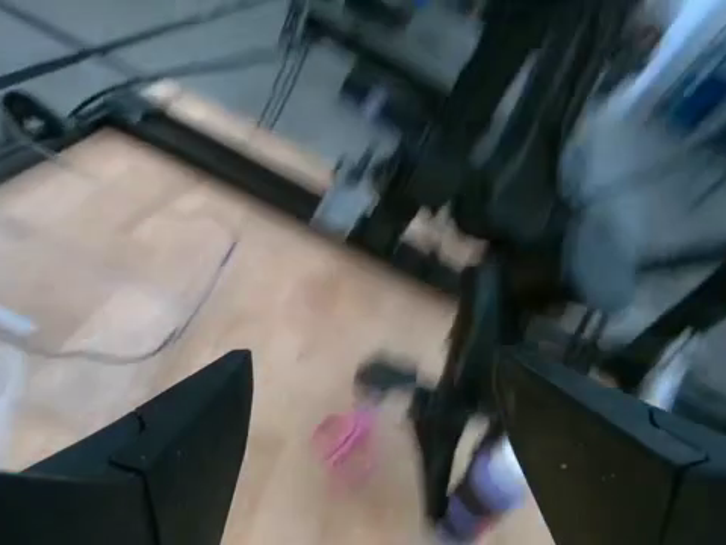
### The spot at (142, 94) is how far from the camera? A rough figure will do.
It's roughly 61 cm from the lens.

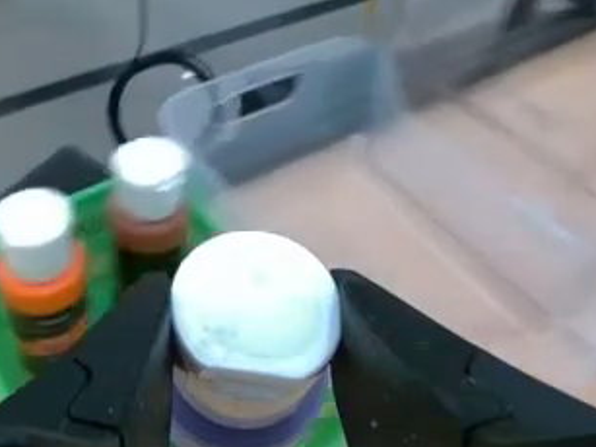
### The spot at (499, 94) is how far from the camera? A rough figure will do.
It's roughly 48 cm from the lens.

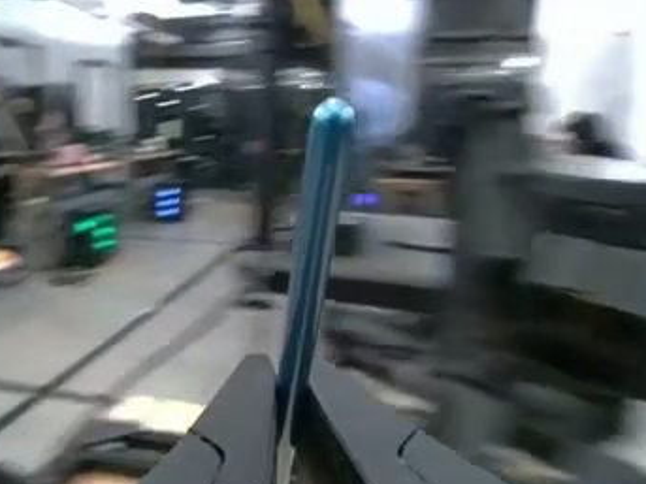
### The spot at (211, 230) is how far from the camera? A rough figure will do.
It's roughly 559 cm from the lens.

